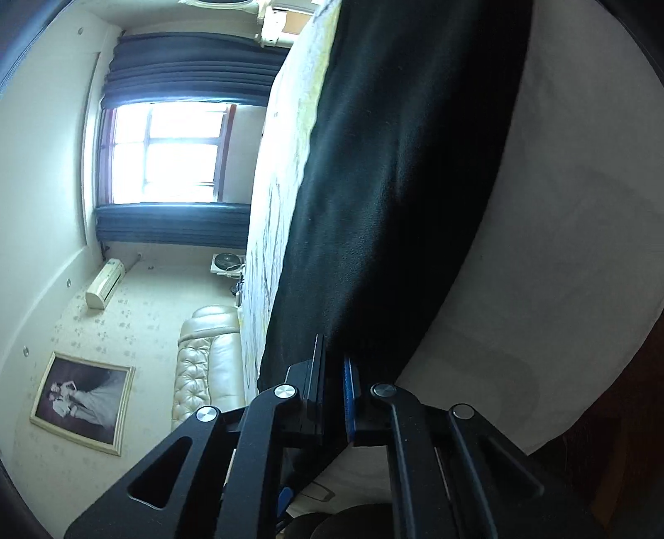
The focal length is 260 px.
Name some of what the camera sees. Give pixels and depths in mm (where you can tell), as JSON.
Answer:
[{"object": "window", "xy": [166, 154]}, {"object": "pants", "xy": [398, 174]}, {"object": "leather sofa", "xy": [207, 360], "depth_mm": 1670}]

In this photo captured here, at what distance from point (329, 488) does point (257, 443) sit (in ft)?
0.920

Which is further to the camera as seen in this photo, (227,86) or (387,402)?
(227,86)

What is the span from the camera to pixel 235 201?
3.061m

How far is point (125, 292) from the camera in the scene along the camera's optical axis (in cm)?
234.7

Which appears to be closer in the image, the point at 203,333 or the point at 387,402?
the point at 387,402

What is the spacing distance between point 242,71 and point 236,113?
1.861ft

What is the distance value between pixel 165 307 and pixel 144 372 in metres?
0.911

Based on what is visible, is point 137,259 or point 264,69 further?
point 137,259

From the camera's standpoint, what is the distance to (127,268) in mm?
2737

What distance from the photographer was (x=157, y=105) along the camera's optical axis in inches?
82.74

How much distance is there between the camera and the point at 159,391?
1564 mm

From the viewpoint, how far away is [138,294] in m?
2.380

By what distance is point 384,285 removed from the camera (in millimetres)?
113

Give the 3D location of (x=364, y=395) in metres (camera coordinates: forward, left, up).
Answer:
(0.083, -0.010, -0.040)

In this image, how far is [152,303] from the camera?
2344 millimetres

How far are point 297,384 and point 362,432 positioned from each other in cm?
3.3

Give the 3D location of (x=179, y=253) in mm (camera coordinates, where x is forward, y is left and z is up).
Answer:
(3024, 2152, 372)
